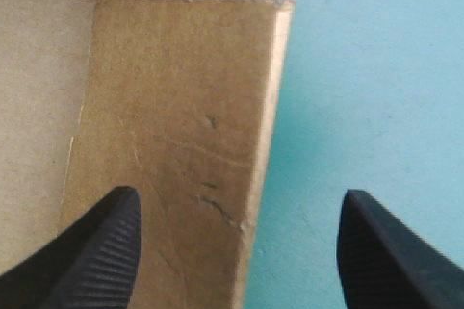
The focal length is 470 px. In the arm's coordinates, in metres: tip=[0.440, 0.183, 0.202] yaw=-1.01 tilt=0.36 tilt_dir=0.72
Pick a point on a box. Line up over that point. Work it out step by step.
Box: pixel (105, 52)
Going straight down, the gripper lands at: (248, 160)
Offset right in the image ≈ -0.062 m
Offset up in the image ≈ 0.050 m
Image right, in the arm's axes = (cos(yaw), sin(yaw)) = (cos(-1.01), sin(-1.01)) = (0.532, -0.847)
Image up, in the arm's axes = (-sin(yaw), cos(yaw)) = (0.847, 0.532)
Move = offset right · image right + offset up · image up = -0.062 · (0.532, -0.847) + 0.050 · (0.847, 0.532) = (0.009, 0.079) m
New position = tip + move = (0.440, 0.183) + (0.009, 0.079) = (0.449, 0.262) m
Distance to move = √(0.009² + 0.079²) = 0.080 m
Lined up to begin with (within 0.02 m)? 0.080 ≥ 0.02, so no
